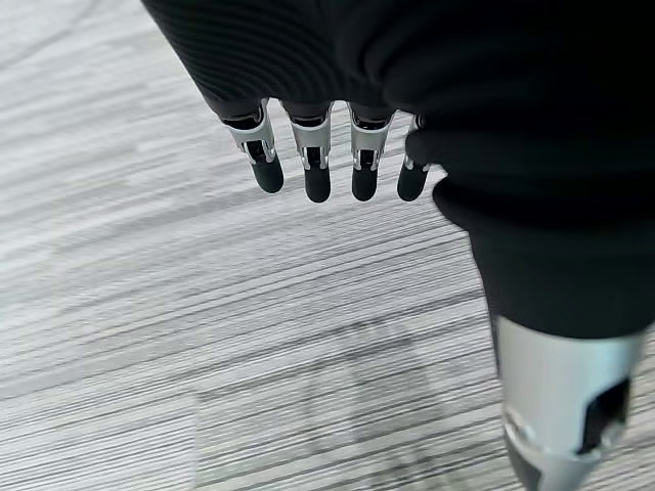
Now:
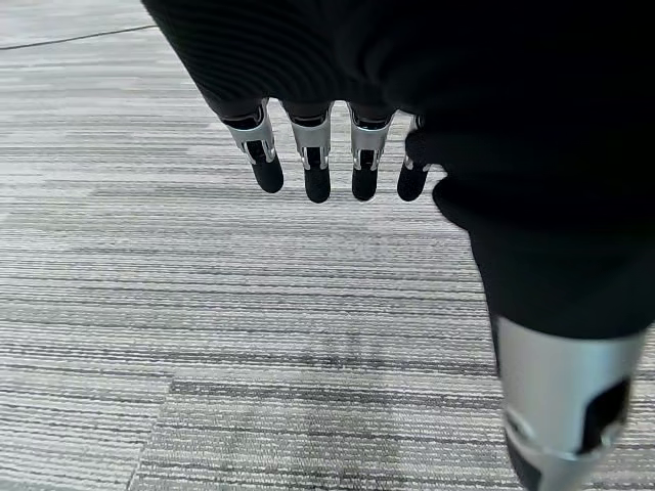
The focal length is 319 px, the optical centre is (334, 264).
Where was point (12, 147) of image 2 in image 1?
out of view
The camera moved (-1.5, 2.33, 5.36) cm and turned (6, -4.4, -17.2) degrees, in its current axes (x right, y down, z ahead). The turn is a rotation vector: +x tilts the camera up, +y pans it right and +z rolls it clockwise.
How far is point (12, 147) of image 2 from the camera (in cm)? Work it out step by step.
Match in image 1: out of view, so can't triangulate
Depth by eye ~ 62.9 cm
